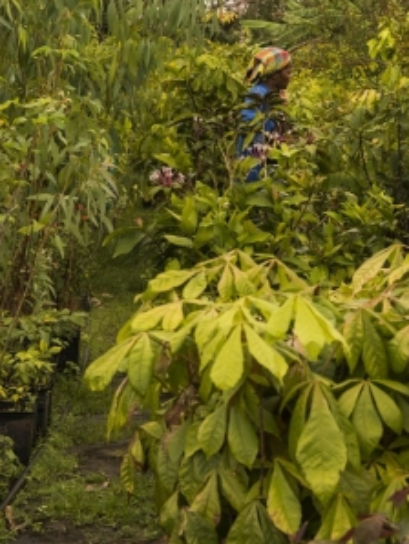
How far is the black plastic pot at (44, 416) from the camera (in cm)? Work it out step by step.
Edges: (43, 388), (43, 436)
Actual size: about 25.3 cm
Size in the image = 436 - 388 = 48 px
Focal length: about 1140 px
Depth = focal length * actual size / size in the image = 1140 * 25.3 / 48 = 600.9 cm
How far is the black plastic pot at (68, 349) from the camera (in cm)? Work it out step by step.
Edges: (78, 328), (75, 366)
Actual size: about 24.3 cm
Size in the image = sqrt((78 - 75)^2 + (366 - 328)^2) = 38 px
Depth = focal length * actual size / size in the image = 1140 * 24.3 / 38 = 729.0 cm
